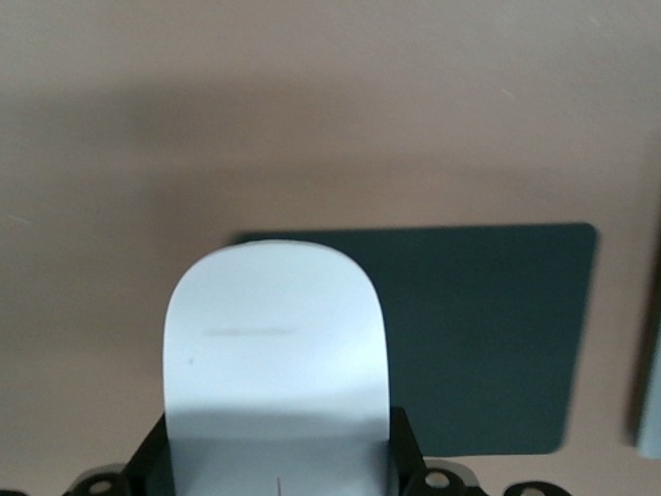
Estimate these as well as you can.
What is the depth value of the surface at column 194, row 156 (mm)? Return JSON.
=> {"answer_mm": 270}
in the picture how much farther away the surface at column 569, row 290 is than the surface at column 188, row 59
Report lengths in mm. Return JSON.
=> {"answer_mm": 51}
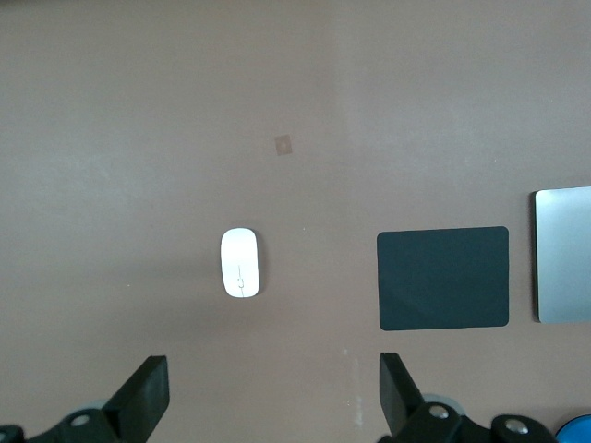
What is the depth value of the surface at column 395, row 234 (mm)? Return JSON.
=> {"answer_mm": 569}
